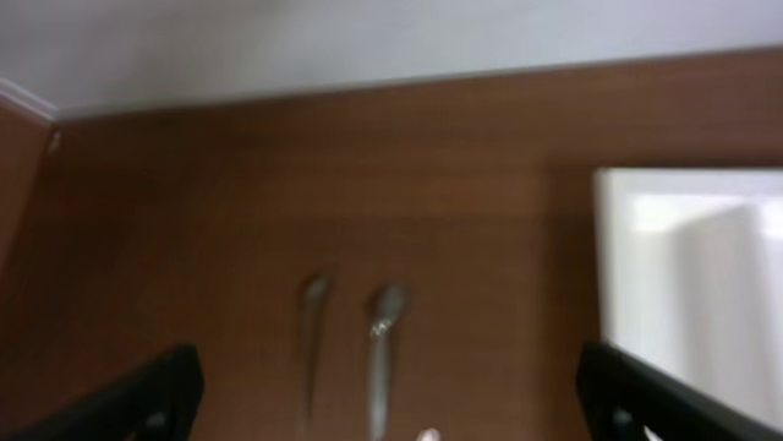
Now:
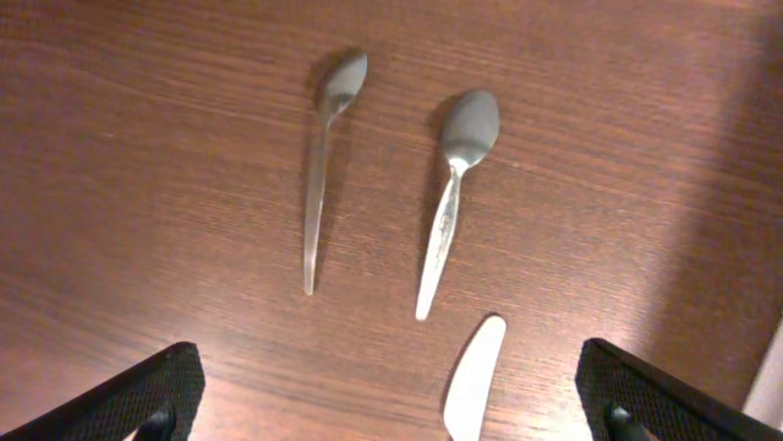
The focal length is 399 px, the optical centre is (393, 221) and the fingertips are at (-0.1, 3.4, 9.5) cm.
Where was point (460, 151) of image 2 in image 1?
[383, 319]
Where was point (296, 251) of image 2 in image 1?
[294, 396]
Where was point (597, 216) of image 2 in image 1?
[480, 352]
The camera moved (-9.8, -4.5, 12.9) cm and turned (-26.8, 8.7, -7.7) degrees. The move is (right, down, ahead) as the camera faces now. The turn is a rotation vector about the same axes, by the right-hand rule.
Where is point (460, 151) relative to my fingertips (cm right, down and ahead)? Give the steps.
Match in image 1: (383, 319)
Lens distortion: small
Corrected for the turn = (383, 319) rotated by (26.8, -8.7, 7.7) degrees = (320, 123)
Disparity in x = 320 - 460 = -140 px
Pixels from centre = 320 - 393 = -73 px
Depth = (focal length * move right - pixels from centre * move ahead) / disparity = (399 * (-9.8) - (-73) * 12.9) / (-140) = (-3910.2 - (-941.7)) / (-140) = -2968.5 / (-140) = 21.2 cm
Right of the camera = (x - centre x) * depth / focal length = (460 - 393) * 21.2 / 399 = 3.6 cm
Down from the camera = (y - centre y) * depth / focal length = (151 - 221) * 21.2 / 399 = -3.7 cm
From the fingertips = (right, down, depth) - fingertips = (3.6, -3.7, 21.2) - (-0.1, 3.4, 9.5) = (3.7, -7.1, 11.7) cm
If I closed now, would that point be between the fingertips? no
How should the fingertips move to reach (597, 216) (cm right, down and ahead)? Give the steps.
Match in image 1: (480, 352)
Lens distortion: small
Corrected for the turn = (480, 352) rotated by (26.8, -8.7, 7.7) degrees = (410, 166)
Disparity in x = 410 - 597 = -187 px
Pixels from centre = 410 - 393 = 17 px
Depth = (focal length * move right - pixels from centre * move ahead) / disparity = (399 * (-9.8) - 17 * 12.9) / (-187) = (-3910.2 - 219.3) / (-187) = -4129.5 / (-187) = 22.1 cm
Right of the camera = (x - centre x) * depth / focal length = (597 - 393) * 22.1 / 399 = 11.3 cm
Down from the camera = (y - centre y) * depth / focal length = (216 - 221) * 22.1 / 399 = -0.3 cm
From the fingertips = (right, down, depth) - fingertips = (11.3, -0.3, 22.1) - (-0.1, 3.4, 9.5) = (11.4, -3.7, 12.6) cm
If I closed now, would that point be between the fingertips? no
